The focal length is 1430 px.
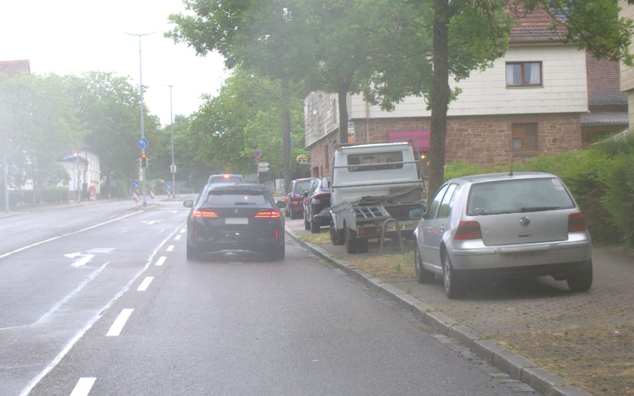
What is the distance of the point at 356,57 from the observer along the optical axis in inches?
1292

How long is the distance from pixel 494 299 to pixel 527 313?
151 cm

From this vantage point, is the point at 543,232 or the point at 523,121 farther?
the point at 523,121

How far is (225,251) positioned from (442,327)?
12.9 meters

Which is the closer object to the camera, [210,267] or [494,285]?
[494,285]

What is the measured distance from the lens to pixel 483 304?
1635 centimetres

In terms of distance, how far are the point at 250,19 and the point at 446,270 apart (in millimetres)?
18974

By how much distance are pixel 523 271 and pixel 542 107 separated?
4373 cm

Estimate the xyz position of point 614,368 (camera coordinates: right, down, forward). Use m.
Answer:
(2.27, 1.29, 10.95)

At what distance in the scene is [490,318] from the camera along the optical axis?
14799 millimetres

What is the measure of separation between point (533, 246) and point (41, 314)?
225 inches

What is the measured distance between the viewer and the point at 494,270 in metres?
16.4

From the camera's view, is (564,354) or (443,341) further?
(443,341)

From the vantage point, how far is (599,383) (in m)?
10.2

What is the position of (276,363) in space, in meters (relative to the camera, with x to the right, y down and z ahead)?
(-0.34, 1.40, 12.21)

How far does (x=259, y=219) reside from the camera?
26.6m

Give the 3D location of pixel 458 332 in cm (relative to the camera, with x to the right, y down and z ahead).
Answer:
(138, 131, 1406)

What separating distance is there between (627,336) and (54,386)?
16.5 ft

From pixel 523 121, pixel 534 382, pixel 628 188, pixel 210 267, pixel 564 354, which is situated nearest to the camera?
pixel 534 382

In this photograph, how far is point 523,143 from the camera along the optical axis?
2341 inches

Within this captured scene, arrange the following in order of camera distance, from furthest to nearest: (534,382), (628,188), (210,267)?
(210,267) > (628,188) > (534,382)

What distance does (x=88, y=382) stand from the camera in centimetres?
1084

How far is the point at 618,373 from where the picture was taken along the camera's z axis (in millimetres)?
10557
